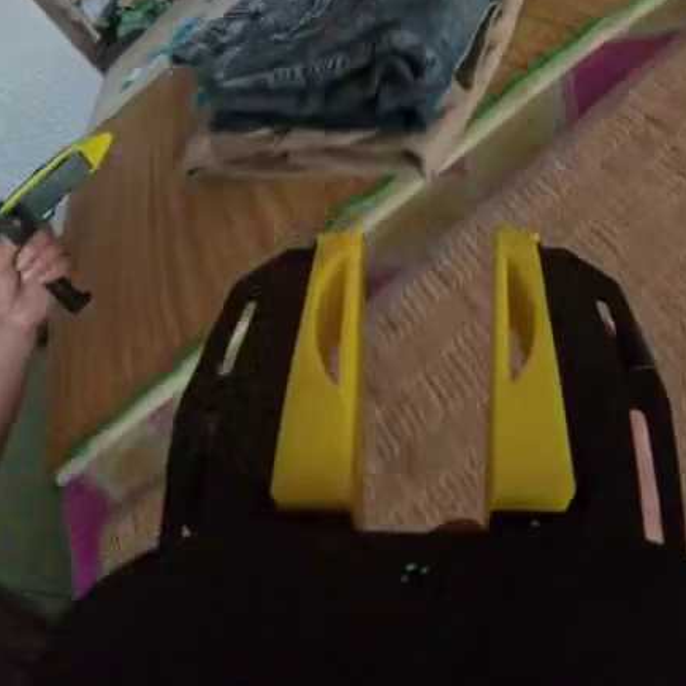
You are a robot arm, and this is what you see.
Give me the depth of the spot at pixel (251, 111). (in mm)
Its depth is about 457 millimetres.
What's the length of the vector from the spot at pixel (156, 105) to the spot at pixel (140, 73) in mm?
Roughly 518 millimetres in a straight line.
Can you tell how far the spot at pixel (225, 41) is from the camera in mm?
It's about 457 millimetres away.
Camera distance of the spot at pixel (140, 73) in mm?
The depth is 1305 millimetres.
